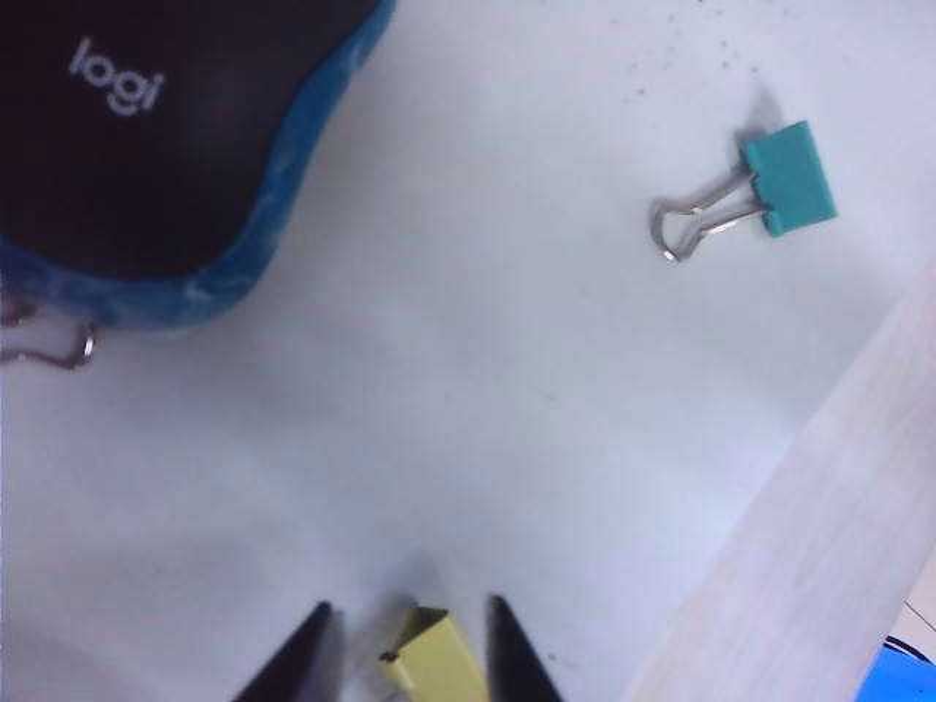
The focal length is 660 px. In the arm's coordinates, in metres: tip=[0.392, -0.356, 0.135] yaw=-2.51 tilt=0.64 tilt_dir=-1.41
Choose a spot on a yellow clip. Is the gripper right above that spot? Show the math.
Yellow clip: at (435, 663)
Spot straight below the gripper: (362, 541)
Offset right in the image ≈ 0.015 m
Offset up in the image ≈ -0.023 m
Image right, in the arm's axes = (cos(yaw), sin(yaw)) = (cos(-2.51), sin(-2.51)) = (-0.807, -0.590)
Image up, in the arm's axes = (-sin(yaw), cos(yaw)) = (0.590, -0.807)
Move = offset right × image right + offset up × image up = 0.015 × (-0.807, -0.590) + (-0.023) × (0.590, -0.807) = (-0.026, 0.010) m
Goal = tip + move = (0.392, -0.356) + (-0.026, 0.010) = (0.366, -0.346) m
Distance to move = √((-0.026)² + 0.010²) = 0.028 m
Lined up (within 0.02 m)? 0.028 ≥ 0.02, so no
